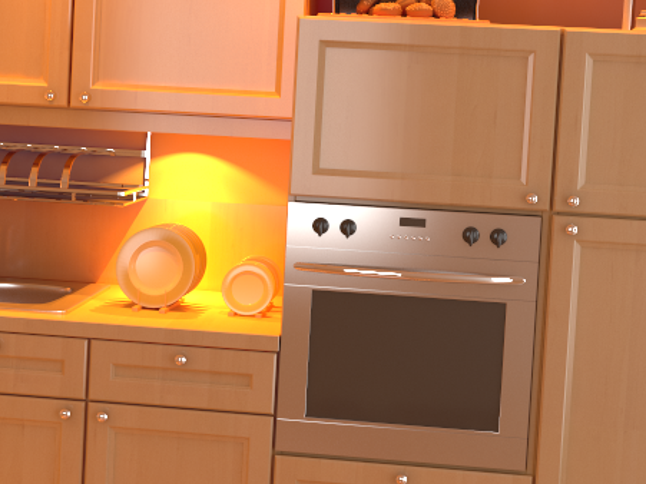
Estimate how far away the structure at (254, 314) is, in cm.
327.5
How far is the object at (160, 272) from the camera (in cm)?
321.4
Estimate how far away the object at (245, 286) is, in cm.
318.9
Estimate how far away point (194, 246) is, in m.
3.299
